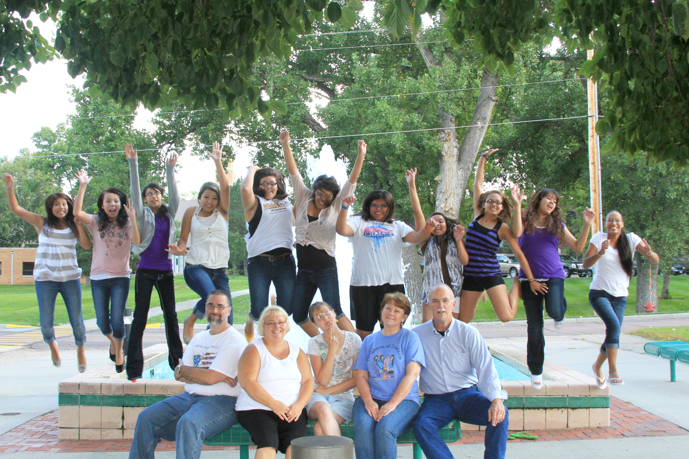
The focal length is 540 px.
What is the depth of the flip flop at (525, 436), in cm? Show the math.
Edge pixels: (508, 435), (538, 436)
Real span ≈ 27.7 cm
Apparent span = √((538 - 508)² + (436 - 435)²) = 30 px
Distance from the camera = focal length × real span / apparent span = 540 × 27.7 / 30 = 498.6 cm
